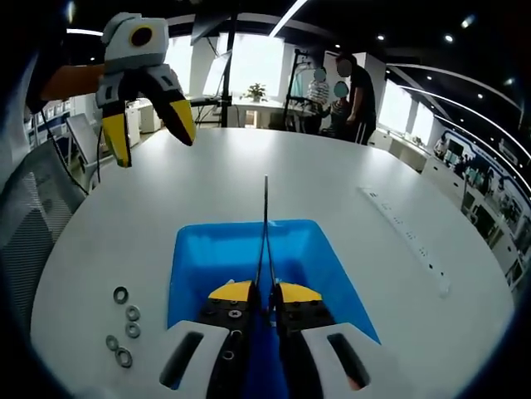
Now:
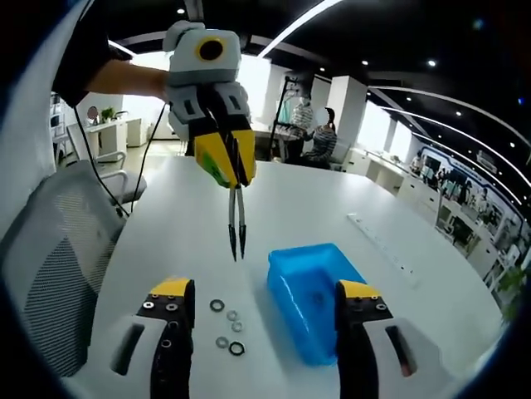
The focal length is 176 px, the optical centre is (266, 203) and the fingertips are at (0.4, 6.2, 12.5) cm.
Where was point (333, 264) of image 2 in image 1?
[310, 251]
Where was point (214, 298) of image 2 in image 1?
[120, 285]
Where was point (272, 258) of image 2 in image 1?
[181, 237]
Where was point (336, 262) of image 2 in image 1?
[314, 248]
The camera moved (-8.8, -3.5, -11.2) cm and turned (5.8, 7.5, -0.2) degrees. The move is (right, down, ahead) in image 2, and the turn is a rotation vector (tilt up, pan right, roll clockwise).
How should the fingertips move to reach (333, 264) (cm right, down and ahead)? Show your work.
Same point in image 1: (310, 251)
Lens distortion: too large to triangulate
Estimated depth: about 26.5 cm
Right of the camera: about 11.2 cm
Down from the camera: about 10.2 cm
Offset = (right, down, depth) - fingertips = (11.2, 10.2, 26.5) - (0.4, 6.2, 12.5) = (10.8, 4.0, 14.0) cm
Would the fingertips close on that exact spot? no
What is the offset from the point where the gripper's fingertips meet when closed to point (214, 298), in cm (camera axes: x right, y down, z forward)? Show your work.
Same point in image 1: (120, 285)
Lens distortion: too large to triangulate
Estimated depth: about 20.2 cm
Right of the camera: about -7.0 cm
Down from the camera: about 12.6 cm
Offset = (right, down, depth) - fingertips = (-7.0, 12.6, 20.2) - (0.4, 6.2, 12.5) = (-7.4, 6.4, 7.7) cm
Would the fingertips close on that exact spot? no
